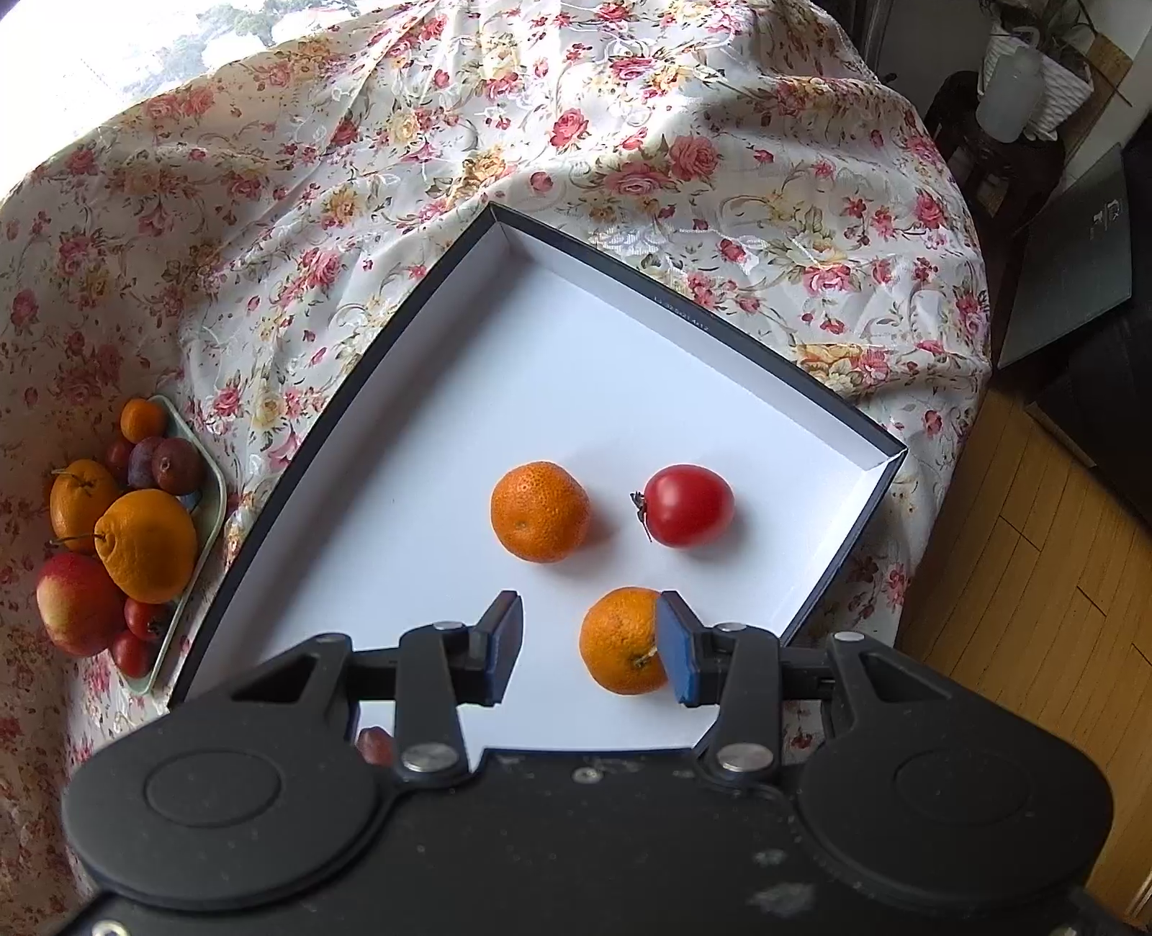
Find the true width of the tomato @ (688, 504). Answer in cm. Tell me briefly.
Best guess: 3.9 centimeters.
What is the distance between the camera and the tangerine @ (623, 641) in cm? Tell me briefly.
Around 19.1 centimeters.
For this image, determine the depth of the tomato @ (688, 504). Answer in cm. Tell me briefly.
Approximately 20.5 centimeters.
